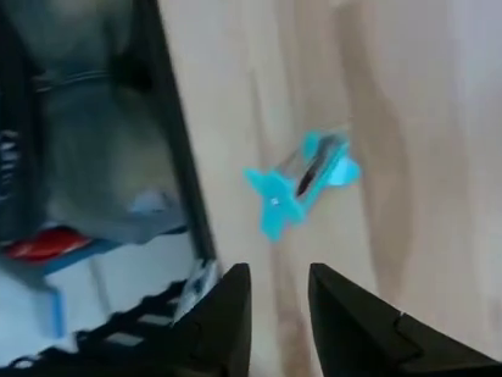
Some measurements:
Operator: distance left right from fingers to the teal staple remover?
Robot: right by 2.1 cm
Operator: In the eye-in-hand camera, how far vertically is the teal staple remover from the gripper's approach line?
Robot: up by 1.3 cm
Operator: how much further forward from the jaw tips to the teal staple remover
Robot: about 8.7 cm
